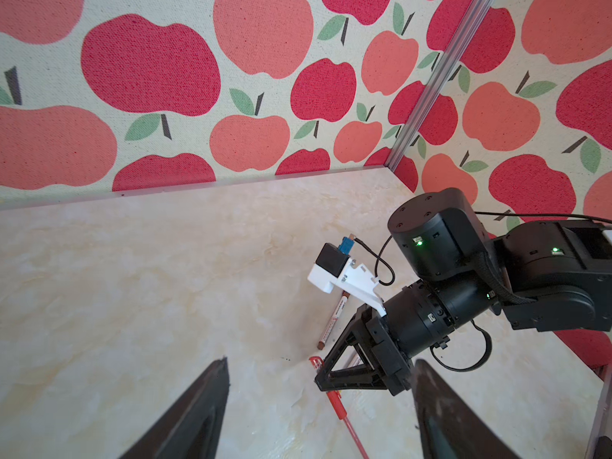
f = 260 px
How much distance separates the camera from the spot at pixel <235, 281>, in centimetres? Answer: Roughly 42.8 centimetres from the viewpoint.
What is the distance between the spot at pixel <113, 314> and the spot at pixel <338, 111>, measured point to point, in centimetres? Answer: It's about 59.5 centimetres.
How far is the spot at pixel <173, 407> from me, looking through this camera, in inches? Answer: Depth: 2.9 inches.
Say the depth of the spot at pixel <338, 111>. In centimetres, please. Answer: I'd say 65.4 centimetres.
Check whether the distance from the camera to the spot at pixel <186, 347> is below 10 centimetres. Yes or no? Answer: No.
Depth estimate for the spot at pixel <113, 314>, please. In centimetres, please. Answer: Looks like 34.8 centimetres.
